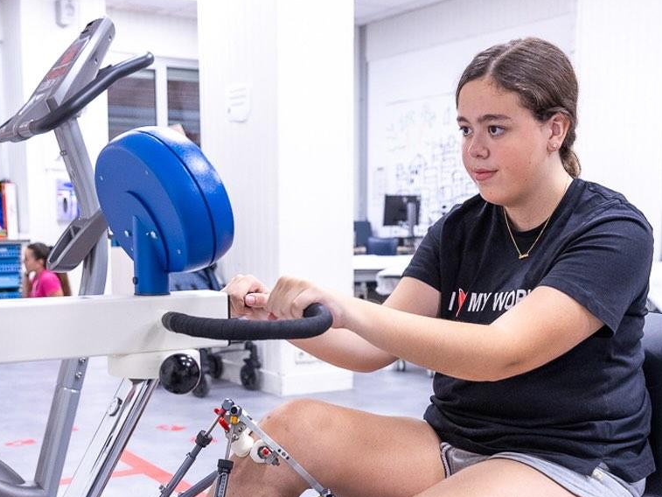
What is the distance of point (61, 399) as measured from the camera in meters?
1.52

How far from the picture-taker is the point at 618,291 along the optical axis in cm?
114

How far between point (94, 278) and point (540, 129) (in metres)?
0.91

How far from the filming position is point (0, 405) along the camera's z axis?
398 cm

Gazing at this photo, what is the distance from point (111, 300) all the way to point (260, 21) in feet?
11.2

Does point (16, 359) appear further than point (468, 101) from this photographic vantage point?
No

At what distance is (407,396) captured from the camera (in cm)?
403

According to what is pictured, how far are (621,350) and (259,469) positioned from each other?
23.7 inches

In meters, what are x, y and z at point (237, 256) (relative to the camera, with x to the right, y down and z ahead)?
(-0.52, 0.05, 4.43)

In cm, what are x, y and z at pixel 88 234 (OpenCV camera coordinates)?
(-47, -3, 155)

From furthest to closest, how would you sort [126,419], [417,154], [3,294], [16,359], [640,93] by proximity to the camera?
[417,154]
[3,294]
[640,93]
[126,419]
[16,359]

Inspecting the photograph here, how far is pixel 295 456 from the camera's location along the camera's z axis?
128 centimetres

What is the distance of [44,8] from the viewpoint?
6.74m

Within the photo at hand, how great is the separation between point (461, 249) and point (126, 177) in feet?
2.22

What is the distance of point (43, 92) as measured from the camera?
1.46m

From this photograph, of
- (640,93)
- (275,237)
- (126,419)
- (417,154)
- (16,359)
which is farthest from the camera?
(417,154)

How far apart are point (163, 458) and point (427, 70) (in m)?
6.09

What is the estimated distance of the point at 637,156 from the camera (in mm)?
5426

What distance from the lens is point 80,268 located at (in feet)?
20.1

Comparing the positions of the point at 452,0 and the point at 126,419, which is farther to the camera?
the point at 452,0

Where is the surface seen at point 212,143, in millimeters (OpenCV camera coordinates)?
(-683, -606, 4573)

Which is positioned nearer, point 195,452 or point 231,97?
point 195,452

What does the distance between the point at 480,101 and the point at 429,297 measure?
39 centimetres
